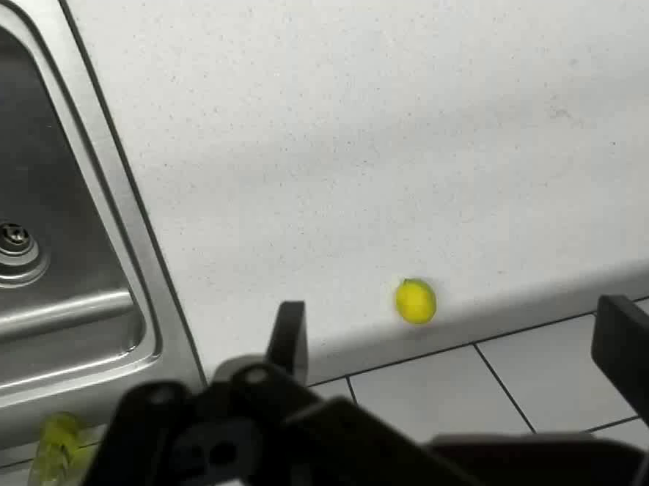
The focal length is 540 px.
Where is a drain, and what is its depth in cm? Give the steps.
Location: (7, 255)
Endpoints: (6, 221), (6, 285)
Apparent span = 285 − 221 = 64 px
True span ≈ 9.2 cm
Depth = focal length × true span / apparent span = 540 × 9.2 / 64 = 77.6 cm
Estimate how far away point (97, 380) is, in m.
0.705
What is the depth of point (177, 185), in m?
0.612
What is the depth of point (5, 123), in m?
0.657
